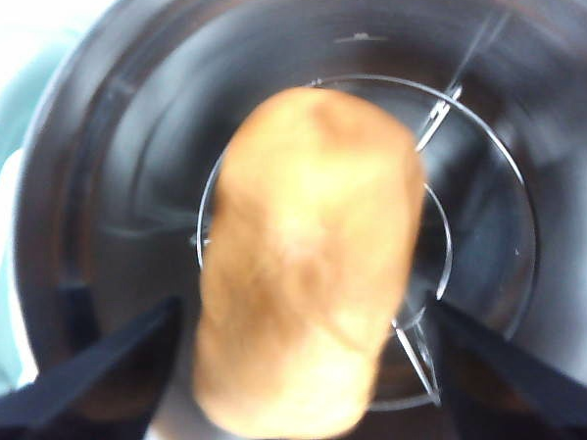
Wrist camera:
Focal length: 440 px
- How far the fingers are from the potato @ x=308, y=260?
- about 0.032 m
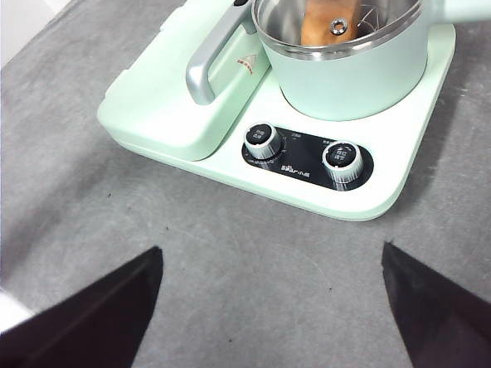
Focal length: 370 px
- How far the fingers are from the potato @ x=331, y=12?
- about 0.268 m
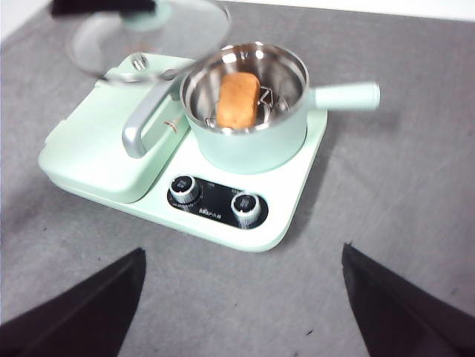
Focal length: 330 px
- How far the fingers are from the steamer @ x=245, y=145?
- about 0.266 m
